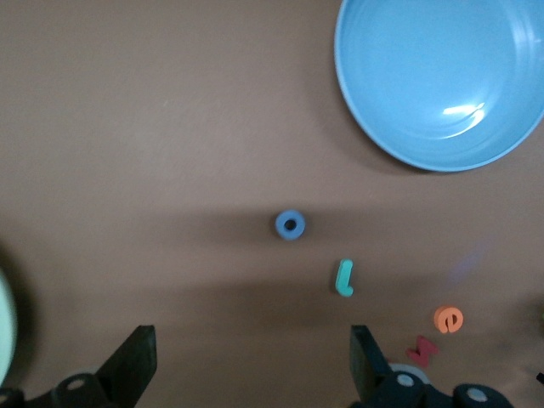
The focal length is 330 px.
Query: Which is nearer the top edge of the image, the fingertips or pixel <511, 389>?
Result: the fingertips
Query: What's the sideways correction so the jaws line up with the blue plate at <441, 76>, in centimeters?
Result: 15.9 centimeters right
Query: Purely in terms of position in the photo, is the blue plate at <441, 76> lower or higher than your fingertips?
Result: higher
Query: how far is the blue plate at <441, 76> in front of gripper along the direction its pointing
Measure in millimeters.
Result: 143 millimeters
